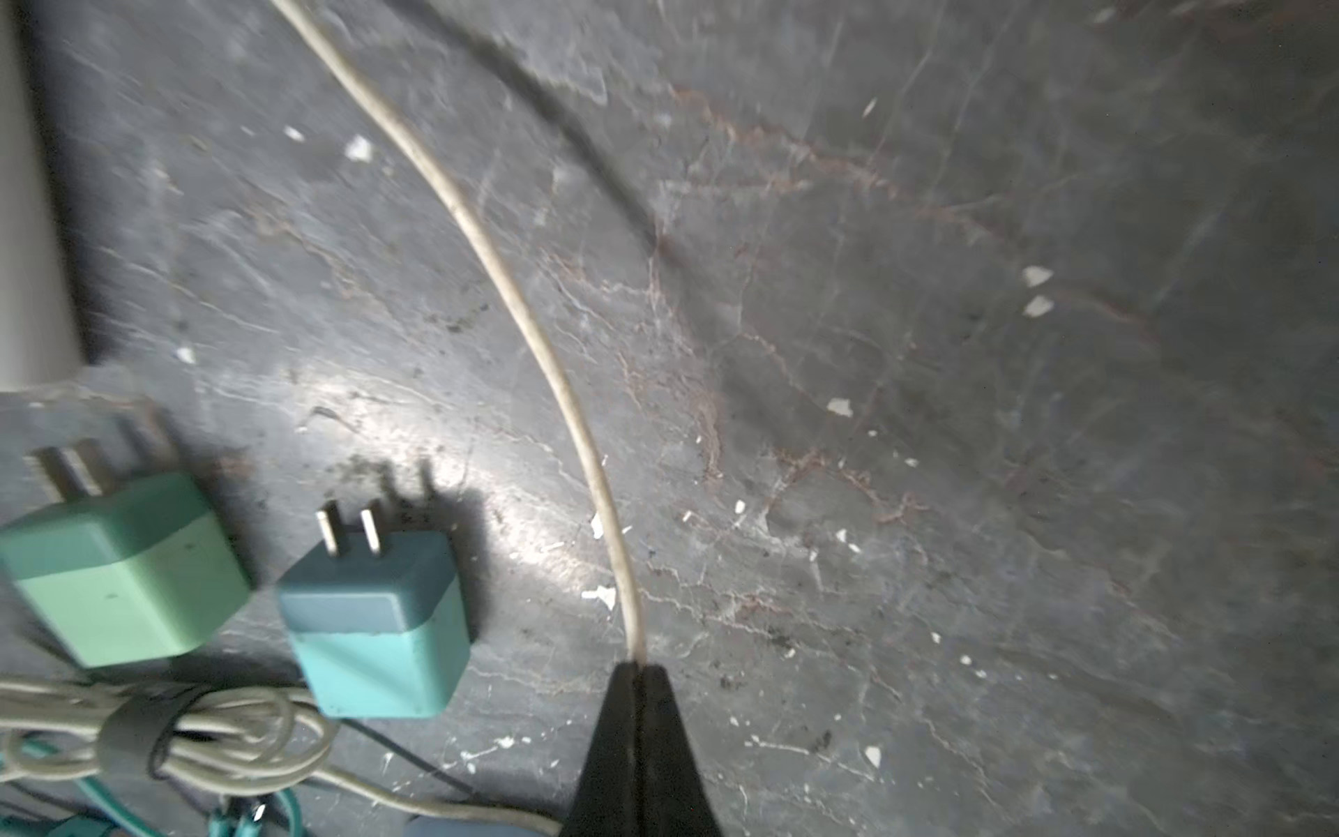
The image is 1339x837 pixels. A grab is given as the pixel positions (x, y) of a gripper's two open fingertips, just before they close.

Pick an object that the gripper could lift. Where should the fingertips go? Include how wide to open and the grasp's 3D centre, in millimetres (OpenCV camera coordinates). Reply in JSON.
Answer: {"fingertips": [[497, 345], [584, 283]], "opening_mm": 27, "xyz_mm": [-26, -24, 118]}

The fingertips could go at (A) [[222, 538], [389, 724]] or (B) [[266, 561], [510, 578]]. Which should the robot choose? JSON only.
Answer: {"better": "B", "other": "slips"}

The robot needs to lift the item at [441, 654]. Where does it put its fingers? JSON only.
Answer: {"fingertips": [[304, 485], [469, 686]]}

